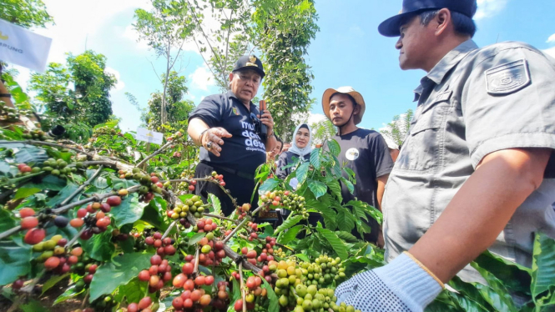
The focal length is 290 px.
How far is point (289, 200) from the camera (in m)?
0.937
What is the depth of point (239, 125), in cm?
173.1
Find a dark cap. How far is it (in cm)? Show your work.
Pixel: (249, 64)
Endpoints: (237, 61), (263, 67)
Apparent size = sqrt((263 - 237)^2 + (67 - 61)^2) = 27 px
Real size: about 17.2 cm
Depth = focal length * real size / apparent size = 290 * 17.2 / 27 = 184.7 cm
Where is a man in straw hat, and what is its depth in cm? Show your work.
Pixel: (359, 150)
Endpoints: (340, 88), (380, 244)
Apparent size = sqrt((380 - 340)^2 + (244 - 88)^2) = 161 px
Real size: about 100.3 cm
Depth = focal length * real size / apparent size = 290 * 100.3 / 161 = 180.7 cm
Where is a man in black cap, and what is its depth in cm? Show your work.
Pixel: (232, 135)
Endpoints: (222, 210), (244, 57)
Apparent size = sqrt((244 - 222)^2 + (210 - 57)^2) = 155 px
Real size: about 92.6 cm
Depth = focal length * real size / apparent size = 290 * 92.6 / 155 = 173.3 cm
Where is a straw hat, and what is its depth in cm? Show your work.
Pixel: (345, 92)
Endpoints: (323, 96), (365, 108)
Apparent size = sqrt((365 - 323)^2 + (108 - 96)^2) = 44 px
Real size: about 32.6 cm
Depth = focal length * real size / apparent size = 290 * 32.6 / 44 = 214.9 cm
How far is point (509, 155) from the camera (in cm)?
67.5
